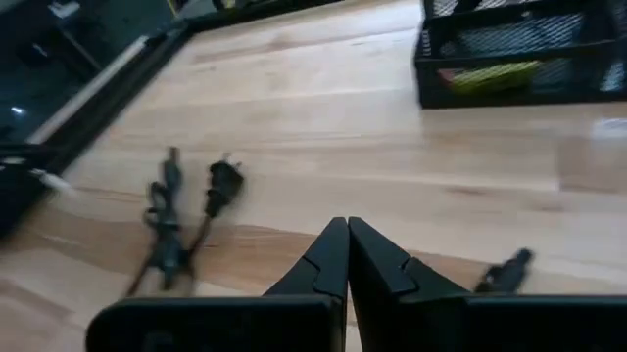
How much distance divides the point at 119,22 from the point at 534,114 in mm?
3625

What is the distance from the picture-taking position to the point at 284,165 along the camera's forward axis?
24.3 cm

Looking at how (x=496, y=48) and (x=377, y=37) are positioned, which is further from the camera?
(x=377, y=37)

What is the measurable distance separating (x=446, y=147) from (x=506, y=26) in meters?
0.098

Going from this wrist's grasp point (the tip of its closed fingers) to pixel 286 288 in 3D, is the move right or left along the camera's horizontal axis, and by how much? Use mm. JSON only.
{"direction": "left", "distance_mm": 17}

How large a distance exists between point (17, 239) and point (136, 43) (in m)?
0.379

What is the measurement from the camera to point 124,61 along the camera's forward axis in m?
0.507

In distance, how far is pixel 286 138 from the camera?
263 mm

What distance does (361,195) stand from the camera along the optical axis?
0.659ft

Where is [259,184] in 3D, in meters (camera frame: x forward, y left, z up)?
(0.240, 0.045, -0.005)

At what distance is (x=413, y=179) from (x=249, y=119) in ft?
0.564

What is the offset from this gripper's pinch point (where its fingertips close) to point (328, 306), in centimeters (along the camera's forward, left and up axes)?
(-7.4, 0.9, 0.4)

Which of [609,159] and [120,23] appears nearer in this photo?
[609,159]

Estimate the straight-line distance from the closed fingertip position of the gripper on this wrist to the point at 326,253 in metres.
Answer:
0.034

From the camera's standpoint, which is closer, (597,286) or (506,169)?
(597,286)

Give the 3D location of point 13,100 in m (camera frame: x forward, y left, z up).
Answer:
(2.479, 2.397, 0.610)

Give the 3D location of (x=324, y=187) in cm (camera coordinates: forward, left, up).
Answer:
(21.5, -0.4, -0.6)

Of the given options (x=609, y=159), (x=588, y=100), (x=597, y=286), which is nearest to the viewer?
(x=597, y=286)

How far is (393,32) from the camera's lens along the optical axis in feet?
1.019

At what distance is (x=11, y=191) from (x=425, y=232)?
417 mm

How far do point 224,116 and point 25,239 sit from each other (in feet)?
0.739

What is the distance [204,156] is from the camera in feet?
0.944

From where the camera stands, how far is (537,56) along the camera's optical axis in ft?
0.582

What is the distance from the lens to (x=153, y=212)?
235 millimetres

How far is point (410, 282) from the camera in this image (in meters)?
0.063

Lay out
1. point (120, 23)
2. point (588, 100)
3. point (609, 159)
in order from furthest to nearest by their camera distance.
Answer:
point (120, 23), point (588, 100), point (609, 159)

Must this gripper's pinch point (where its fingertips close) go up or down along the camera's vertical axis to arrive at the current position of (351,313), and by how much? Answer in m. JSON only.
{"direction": "down", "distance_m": 0.049}
